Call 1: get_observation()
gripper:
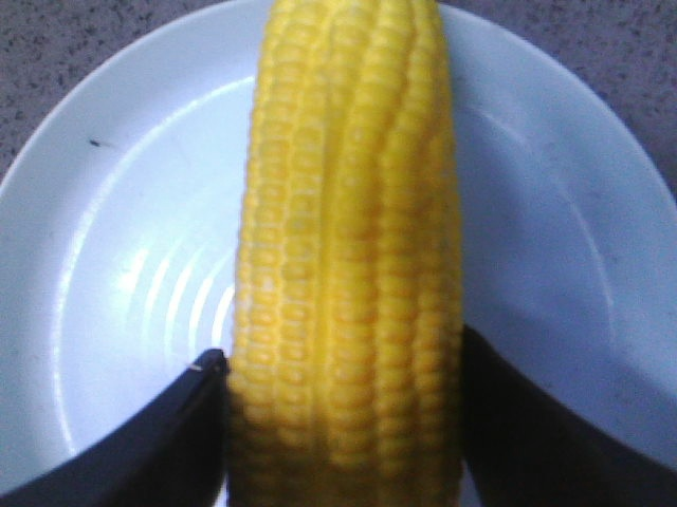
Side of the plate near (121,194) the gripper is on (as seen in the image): right
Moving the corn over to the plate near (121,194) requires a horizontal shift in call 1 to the left.
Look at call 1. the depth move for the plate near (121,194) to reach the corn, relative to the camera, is closer
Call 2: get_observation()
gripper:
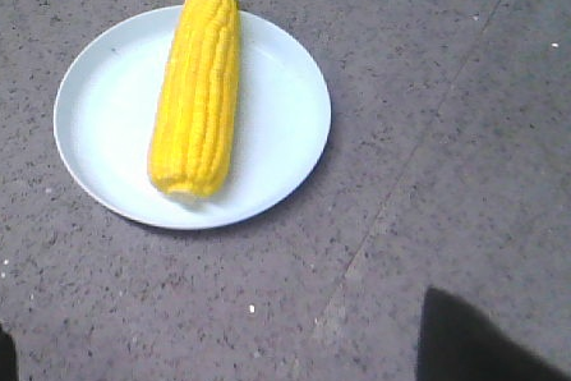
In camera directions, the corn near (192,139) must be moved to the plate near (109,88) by 2.4 inches left, 1.6 inches up and 2.8 inches forward.
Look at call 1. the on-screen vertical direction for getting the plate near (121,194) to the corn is down
